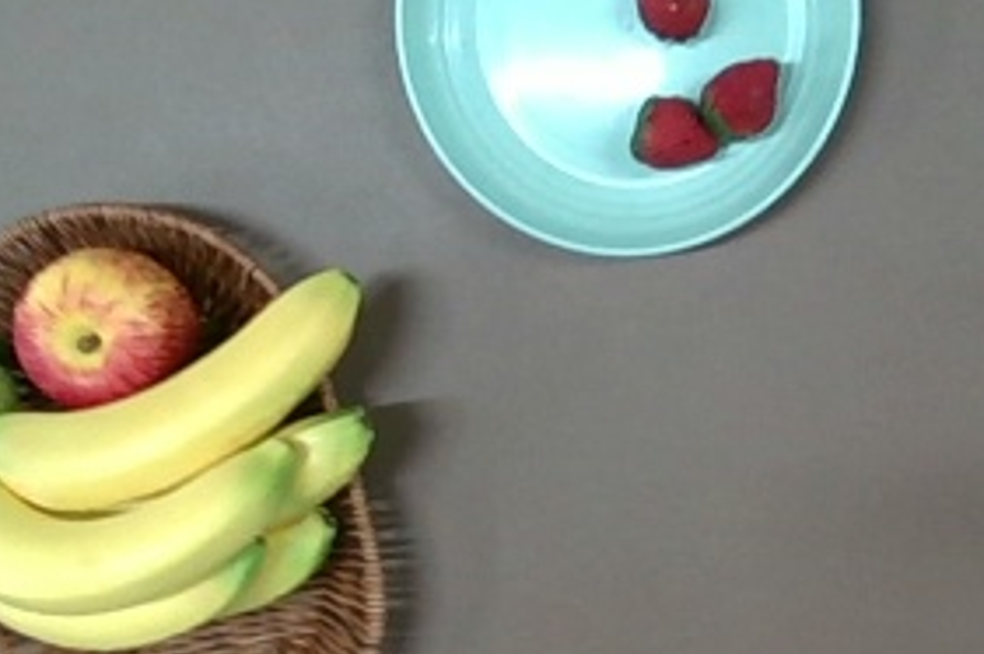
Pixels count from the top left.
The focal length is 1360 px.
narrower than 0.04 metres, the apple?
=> nope
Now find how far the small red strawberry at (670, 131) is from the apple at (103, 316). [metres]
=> It's about 0.252 metres.
